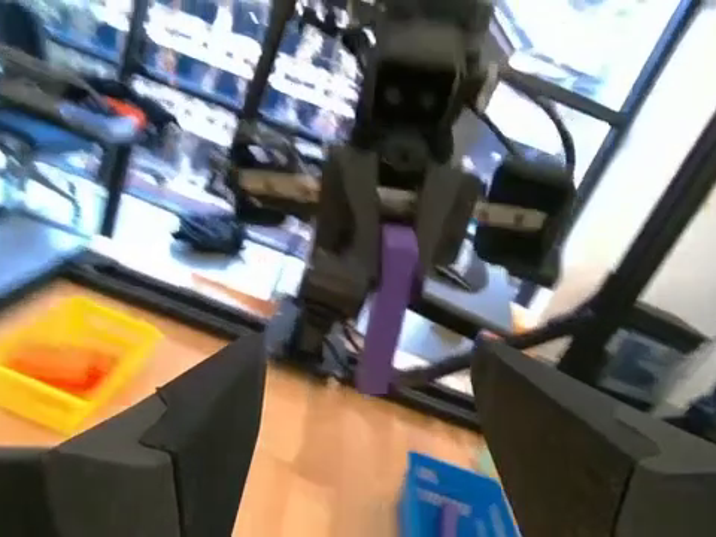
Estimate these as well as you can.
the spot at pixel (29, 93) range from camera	1729 millimetres.
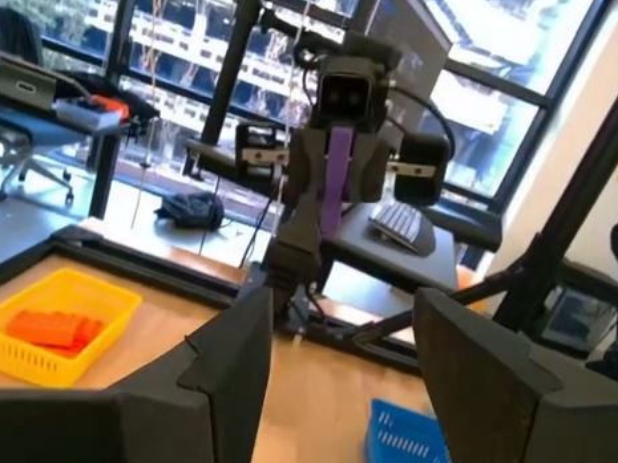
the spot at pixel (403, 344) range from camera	794 millimetres.
